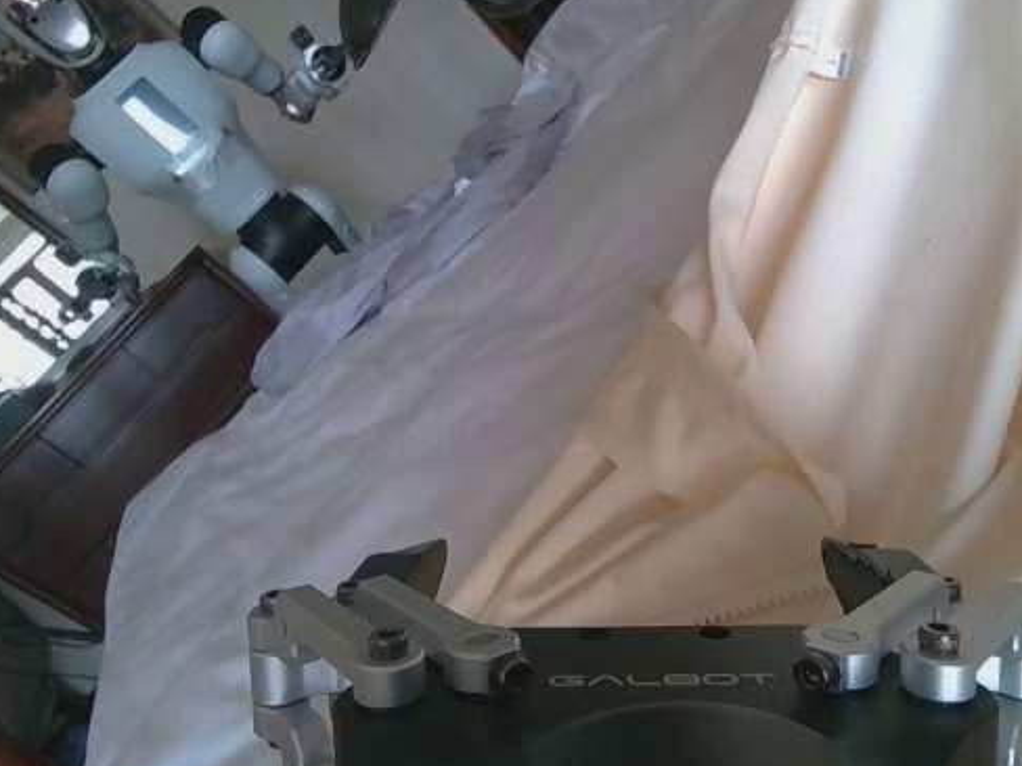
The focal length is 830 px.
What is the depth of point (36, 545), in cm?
252.0
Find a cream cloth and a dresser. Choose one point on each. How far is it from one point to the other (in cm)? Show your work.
Cream cloth: at (958, 325), depth ≈ 28.4 cm
Dresser: at (162, 381), depth ≈ 269.9 cm
Gap in the image plane ≈ 154.7 cm
Depth gap = 269.9 − 28.4 = 241.5 cm
Straight-line distance = √(gap in the image plane² + depth gap²) = √(154.7² + 241.5²) = 286.8 cm
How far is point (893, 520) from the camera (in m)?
0.259
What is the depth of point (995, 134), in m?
0.299
